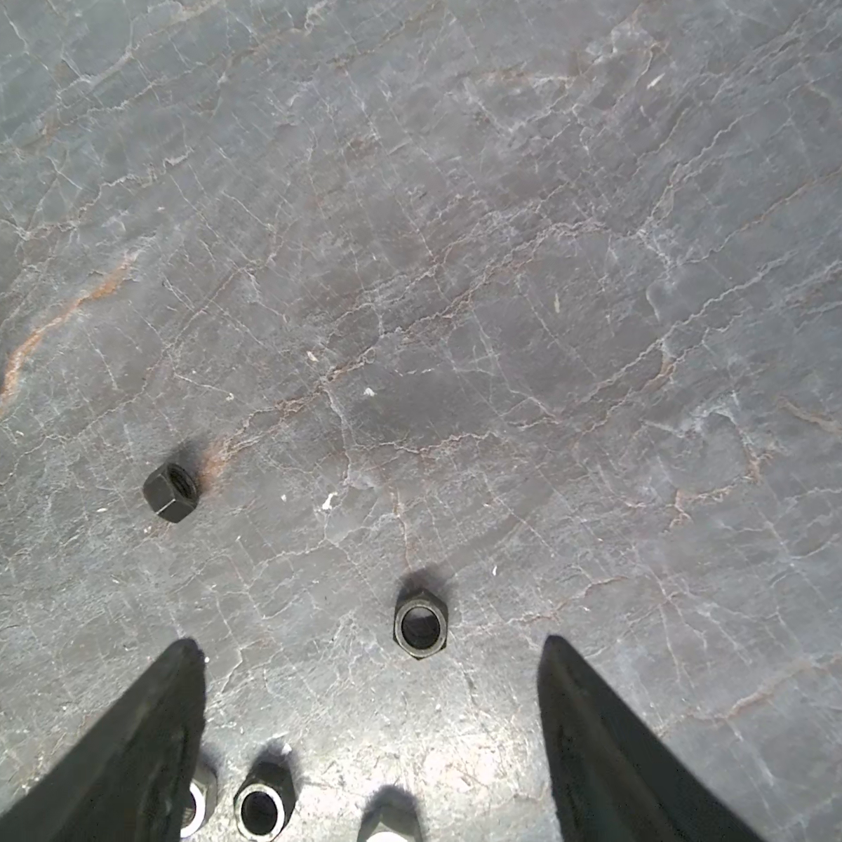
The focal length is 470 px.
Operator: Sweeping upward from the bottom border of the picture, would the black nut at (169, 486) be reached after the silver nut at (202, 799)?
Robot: Yes
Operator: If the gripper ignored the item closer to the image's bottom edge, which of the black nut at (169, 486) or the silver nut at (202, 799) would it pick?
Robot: The black nut
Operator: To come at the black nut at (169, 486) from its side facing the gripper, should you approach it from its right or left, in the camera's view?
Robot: Right
